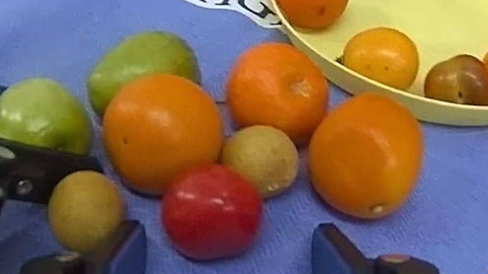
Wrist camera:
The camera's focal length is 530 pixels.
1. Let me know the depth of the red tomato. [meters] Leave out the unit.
0.153
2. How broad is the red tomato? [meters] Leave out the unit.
0.032
